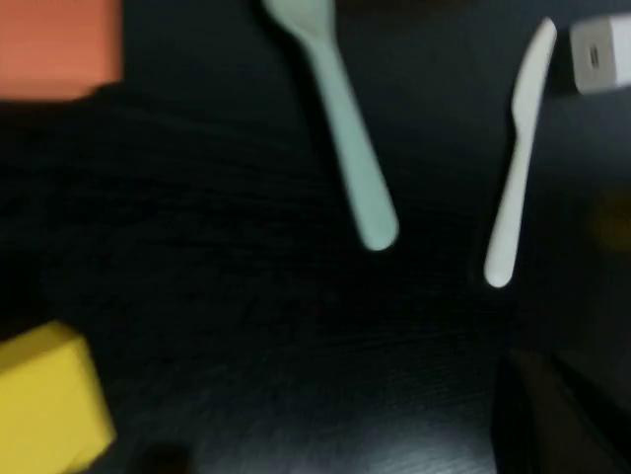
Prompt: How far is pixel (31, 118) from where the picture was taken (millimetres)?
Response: Approx. 223 mm

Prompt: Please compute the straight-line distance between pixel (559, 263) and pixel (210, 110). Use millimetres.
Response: Approx. 272 mm

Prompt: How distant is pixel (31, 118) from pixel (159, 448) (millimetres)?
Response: Approx. 140 mm

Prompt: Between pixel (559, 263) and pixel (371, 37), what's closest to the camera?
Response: Pixel (371, 37)

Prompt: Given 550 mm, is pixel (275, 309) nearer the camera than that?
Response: Yes

